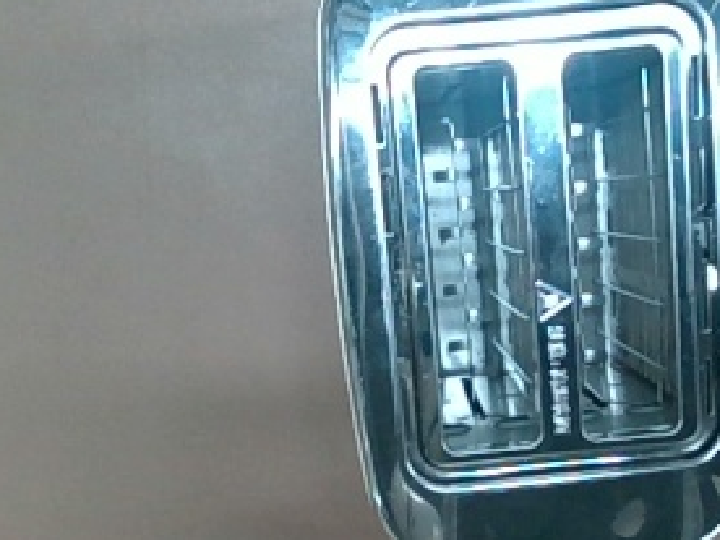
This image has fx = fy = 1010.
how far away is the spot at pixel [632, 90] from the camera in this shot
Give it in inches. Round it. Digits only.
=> 15
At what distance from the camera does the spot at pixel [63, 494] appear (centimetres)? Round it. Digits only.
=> 56
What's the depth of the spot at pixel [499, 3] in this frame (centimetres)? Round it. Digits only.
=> 36
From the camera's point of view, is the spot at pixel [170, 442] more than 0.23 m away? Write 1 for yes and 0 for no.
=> 1
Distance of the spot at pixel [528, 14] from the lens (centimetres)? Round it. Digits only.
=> 36
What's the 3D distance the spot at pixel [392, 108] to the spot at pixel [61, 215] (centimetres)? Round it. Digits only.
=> 25
